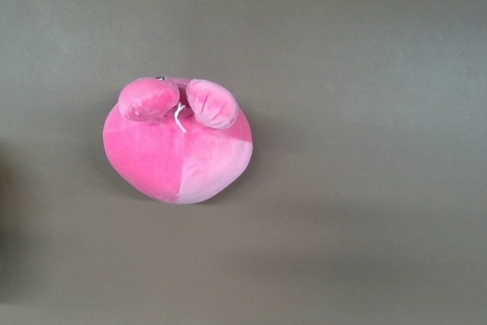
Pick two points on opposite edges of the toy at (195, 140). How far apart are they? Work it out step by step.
Real size ~ 17.8 cm
Edge pixels: (103, 140), (251, 140)
Apparent size = 251 - 103 = 148 px
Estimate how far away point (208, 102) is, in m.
0.333
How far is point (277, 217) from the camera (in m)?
0.558
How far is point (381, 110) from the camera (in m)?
0.515
